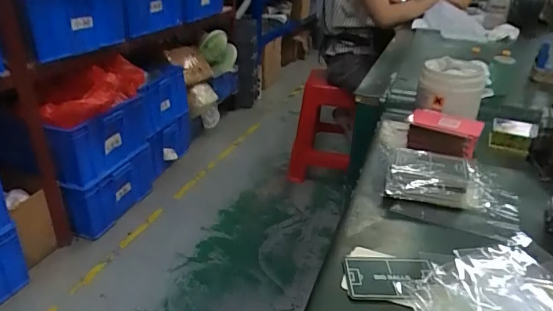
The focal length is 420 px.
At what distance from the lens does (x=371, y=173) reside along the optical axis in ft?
1.761

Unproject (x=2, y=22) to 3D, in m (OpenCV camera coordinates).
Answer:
(-0.752, -0.366, 1.156)

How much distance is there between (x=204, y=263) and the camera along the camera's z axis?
148.3cm

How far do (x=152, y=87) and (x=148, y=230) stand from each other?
62.9 centimetres

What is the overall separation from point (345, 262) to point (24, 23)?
1.221m

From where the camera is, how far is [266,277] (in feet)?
4.657

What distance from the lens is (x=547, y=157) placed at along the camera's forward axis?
23.34 inches

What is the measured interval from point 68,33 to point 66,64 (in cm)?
16.2

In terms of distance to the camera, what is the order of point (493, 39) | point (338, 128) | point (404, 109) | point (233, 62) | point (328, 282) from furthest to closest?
point (233, 62)
point (338, 128)
point (493, 39)
point (404, 109)
point (328, 282)

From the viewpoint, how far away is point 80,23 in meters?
1.393

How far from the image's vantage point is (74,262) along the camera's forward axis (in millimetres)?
1495

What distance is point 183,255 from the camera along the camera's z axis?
1.525m

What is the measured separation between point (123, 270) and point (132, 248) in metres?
0.121

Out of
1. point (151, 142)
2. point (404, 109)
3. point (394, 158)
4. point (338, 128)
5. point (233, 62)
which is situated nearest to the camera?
point (394, 158)

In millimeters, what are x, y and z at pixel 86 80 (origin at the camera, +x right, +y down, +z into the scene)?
(-688, -270, 1527)

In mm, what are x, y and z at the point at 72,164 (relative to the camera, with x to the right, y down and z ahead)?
(-696, 31, 1442)

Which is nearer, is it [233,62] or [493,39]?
[493,39]

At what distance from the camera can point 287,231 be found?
1655mm

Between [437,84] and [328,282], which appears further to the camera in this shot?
[437,84]

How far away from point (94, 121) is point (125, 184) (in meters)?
0.322

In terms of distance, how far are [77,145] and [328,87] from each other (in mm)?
1045

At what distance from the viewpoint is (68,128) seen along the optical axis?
1.365 meters

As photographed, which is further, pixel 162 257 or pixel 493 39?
pixel 162 257
